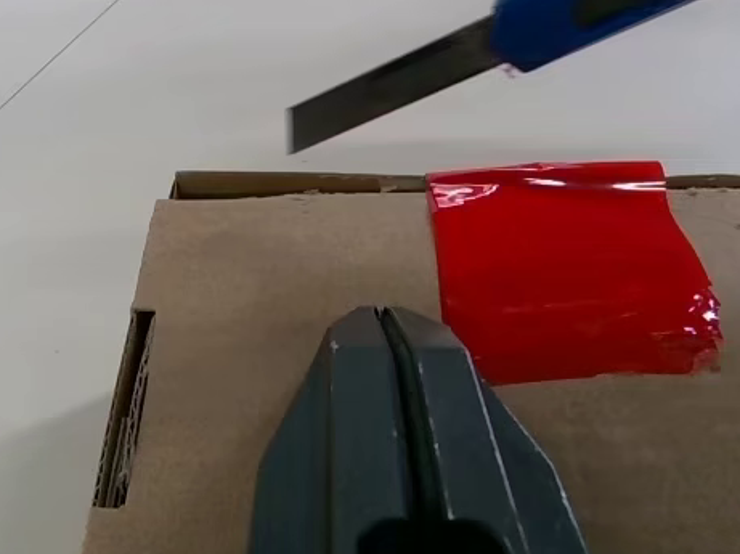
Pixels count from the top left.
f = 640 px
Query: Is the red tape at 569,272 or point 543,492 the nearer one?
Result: Point 543,492 is nearer the lens.
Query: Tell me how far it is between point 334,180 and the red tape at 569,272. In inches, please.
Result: Roughly 1.9 inches in a straight line.
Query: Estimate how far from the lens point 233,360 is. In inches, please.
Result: It's roughly 3.9 inches from the lens.
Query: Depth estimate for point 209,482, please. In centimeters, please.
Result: Point 209,482 sits about 8.6 centimeters away.
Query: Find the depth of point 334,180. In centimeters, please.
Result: The camera is 12.9 centimeters from point 334,180.
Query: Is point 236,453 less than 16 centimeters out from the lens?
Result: yes
